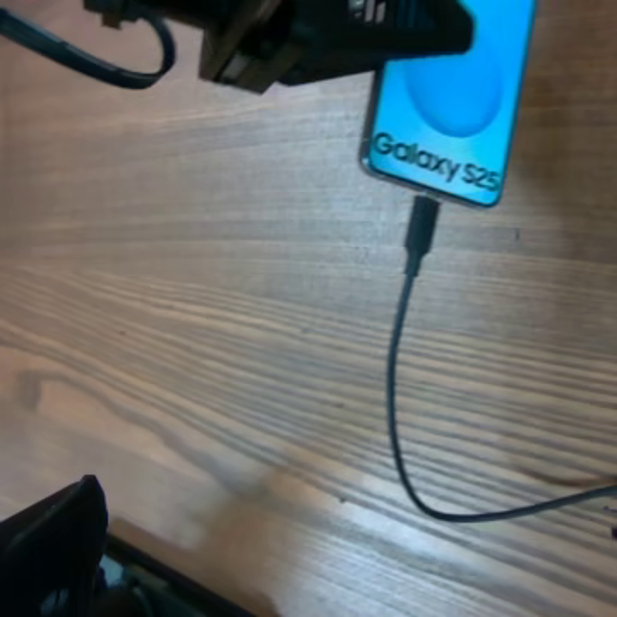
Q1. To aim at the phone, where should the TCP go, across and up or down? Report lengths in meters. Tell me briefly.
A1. Just 0.031 m to the right and 0.043 m up.

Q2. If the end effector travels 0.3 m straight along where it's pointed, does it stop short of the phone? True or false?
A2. false

